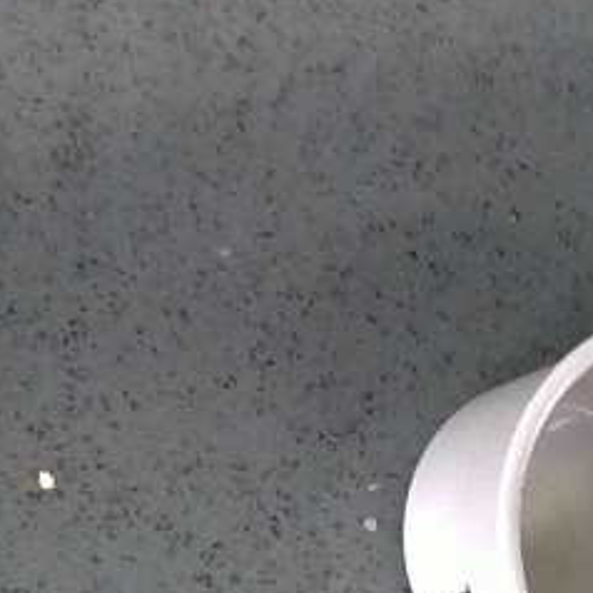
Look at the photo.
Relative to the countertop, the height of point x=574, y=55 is zero centimetres.
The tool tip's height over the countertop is sixteen centimetres.
